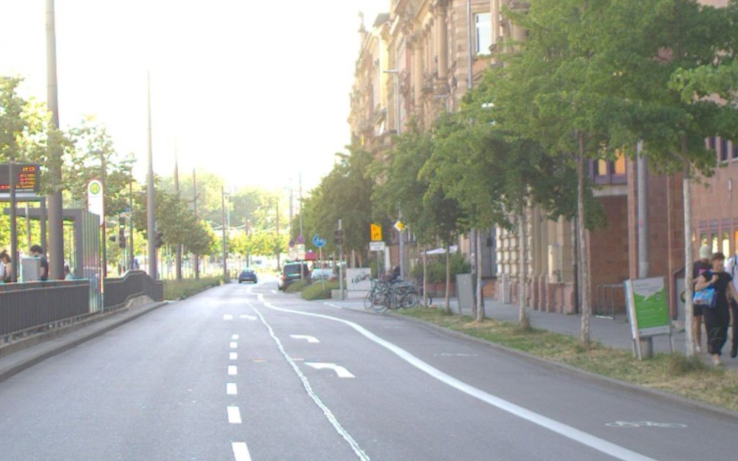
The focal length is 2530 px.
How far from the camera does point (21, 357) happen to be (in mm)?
38007

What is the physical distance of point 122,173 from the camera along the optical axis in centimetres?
7472

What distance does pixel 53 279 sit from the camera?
4837 centimetres

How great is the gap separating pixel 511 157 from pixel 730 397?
78.9 feet

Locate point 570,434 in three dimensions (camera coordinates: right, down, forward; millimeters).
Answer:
(1867, 1886, 23525)

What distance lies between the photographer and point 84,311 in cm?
5278

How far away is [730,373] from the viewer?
3286cm

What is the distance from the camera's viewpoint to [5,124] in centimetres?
4279

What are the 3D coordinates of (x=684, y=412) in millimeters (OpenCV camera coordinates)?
(3387, 1949, 27320)

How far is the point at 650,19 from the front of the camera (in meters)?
34.0

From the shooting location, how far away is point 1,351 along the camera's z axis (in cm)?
3642

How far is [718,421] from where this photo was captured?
25.9 meters

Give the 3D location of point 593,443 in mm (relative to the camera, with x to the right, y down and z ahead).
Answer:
(1970, 1862, 22274)
